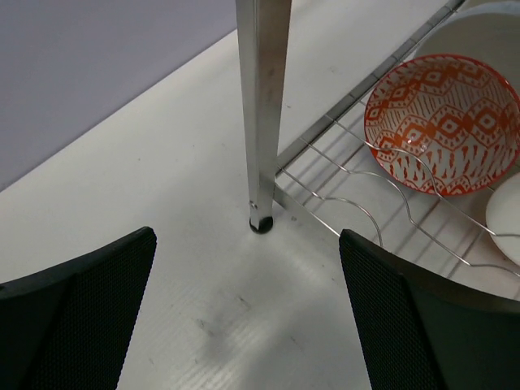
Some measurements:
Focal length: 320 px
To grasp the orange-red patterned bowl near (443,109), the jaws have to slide right.
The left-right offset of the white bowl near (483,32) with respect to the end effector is 196 mm right.
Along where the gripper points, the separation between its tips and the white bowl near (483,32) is 203 mm.
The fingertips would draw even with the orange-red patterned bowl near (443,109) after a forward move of 156 mm.
